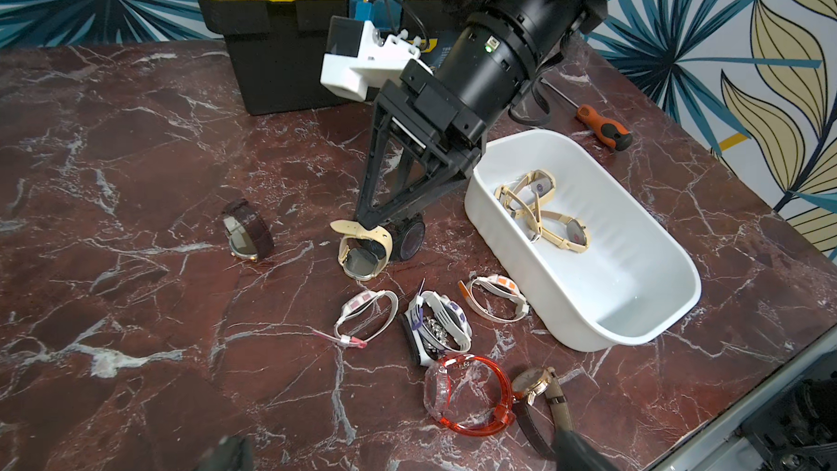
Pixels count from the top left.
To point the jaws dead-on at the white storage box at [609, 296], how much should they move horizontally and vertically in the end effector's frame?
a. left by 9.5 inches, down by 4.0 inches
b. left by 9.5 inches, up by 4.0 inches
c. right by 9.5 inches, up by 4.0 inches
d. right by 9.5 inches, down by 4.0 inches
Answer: d
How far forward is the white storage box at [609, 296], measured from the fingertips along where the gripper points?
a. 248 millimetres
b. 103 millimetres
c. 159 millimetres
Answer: a
